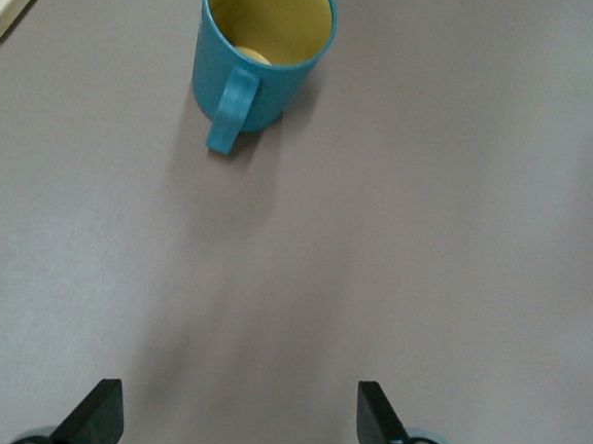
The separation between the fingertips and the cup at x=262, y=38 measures 262mm.
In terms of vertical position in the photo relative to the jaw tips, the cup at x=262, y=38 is further up.
